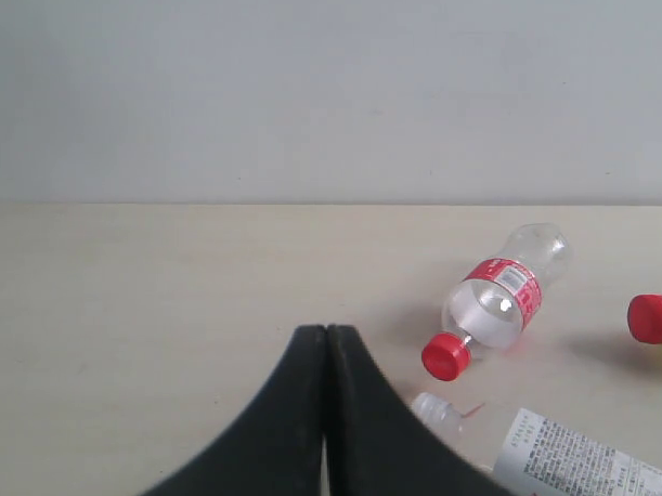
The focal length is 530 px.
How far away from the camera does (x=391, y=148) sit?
683 mm

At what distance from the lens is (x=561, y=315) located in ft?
1.672

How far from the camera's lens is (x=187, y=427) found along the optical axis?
14.90 inches

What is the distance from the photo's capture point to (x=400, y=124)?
0.665 m

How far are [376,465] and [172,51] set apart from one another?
61.2cm

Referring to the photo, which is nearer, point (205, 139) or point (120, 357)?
point (120, 357)

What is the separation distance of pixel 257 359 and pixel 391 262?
0.204 m

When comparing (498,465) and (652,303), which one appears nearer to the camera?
(498,465)

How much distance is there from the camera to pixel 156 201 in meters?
0.695

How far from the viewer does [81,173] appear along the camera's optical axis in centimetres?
66.8

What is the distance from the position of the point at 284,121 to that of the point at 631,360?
17.34 inches

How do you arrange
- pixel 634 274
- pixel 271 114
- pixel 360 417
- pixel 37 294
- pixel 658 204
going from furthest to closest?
pixel 658 204
pixel 271 114
pixel 634 274
pixel 37 294
pixel 360 417

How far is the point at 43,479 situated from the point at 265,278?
0.259 meters

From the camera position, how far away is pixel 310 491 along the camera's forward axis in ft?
0.205

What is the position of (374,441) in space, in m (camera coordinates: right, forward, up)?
(0.006, 0.074, -0.026)

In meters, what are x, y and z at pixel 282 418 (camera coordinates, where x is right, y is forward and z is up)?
(-0.007, 0.080, -0.025)

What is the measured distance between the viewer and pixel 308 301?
1.679 ft

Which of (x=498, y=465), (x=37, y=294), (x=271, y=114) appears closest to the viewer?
(x=498, y=465)

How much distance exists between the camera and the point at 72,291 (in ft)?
1.684

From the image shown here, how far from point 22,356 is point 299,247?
0.285m

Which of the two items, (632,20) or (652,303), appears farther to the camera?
(632,20)

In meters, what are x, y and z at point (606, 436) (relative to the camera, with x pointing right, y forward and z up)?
(0.192, 0.385, -0.131)

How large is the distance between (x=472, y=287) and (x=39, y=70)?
526 mm
